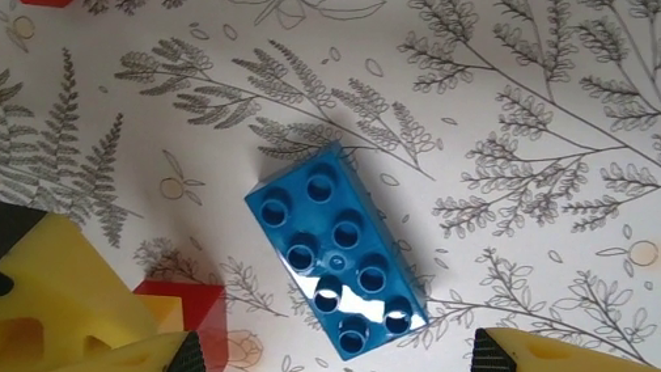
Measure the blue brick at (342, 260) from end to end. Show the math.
True size ≈ 6.3 cm
Edge pixels: (290, 168), (388, 342)
Apparent size = sqrt((388 - 290)^2 + (342 - 168)^2) = 200 px
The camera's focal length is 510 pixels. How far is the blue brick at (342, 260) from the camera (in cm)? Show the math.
Depth = focal length * true size / apparent size = 510 * 6.3 / 200 = 16.1 cm
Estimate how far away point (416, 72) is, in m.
0.161
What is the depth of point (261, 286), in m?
0.184
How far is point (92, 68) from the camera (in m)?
0.172
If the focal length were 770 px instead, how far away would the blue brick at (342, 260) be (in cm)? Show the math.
Depth = focal length * true size / apparent size = 770 * 6.3 / 200 = 24.3 cm
